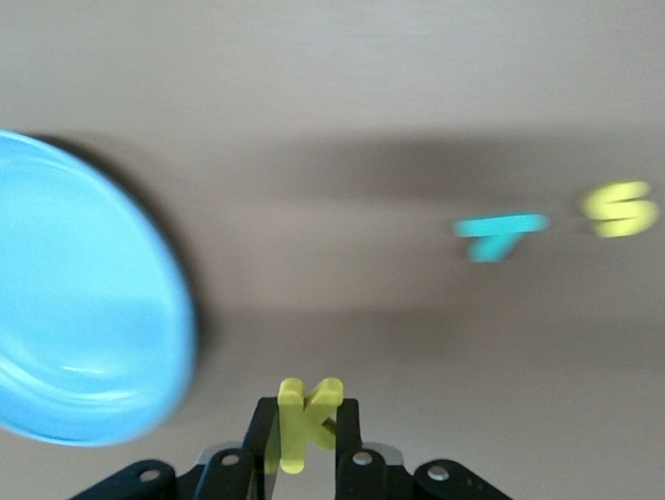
The spot at [319, 65] lies at roughly 20.6 cm from the camera.
As far as I can tell, the blue plate located at [55, 308] is 27.1 cm from the camera.
The direct distance between the spot at [127, 10] and the blue plate located at [55, 308] works out to 17.5 cm.
From the viewpoint of this photo, the spot at [283, 67] is 20.9 cm away.
